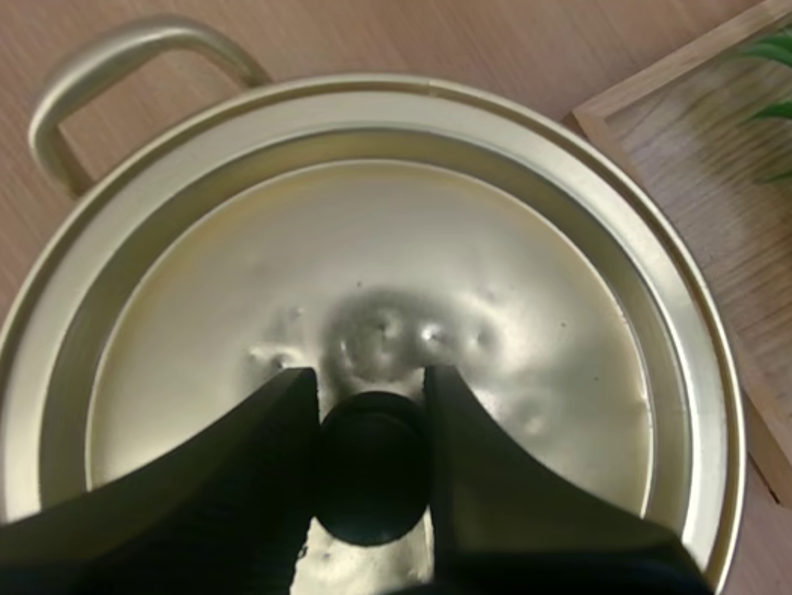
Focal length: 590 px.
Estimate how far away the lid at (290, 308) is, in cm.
13.6
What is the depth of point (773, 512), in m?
0.21
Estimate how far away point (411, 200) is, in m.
0.14
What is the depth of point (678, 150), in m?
0.21
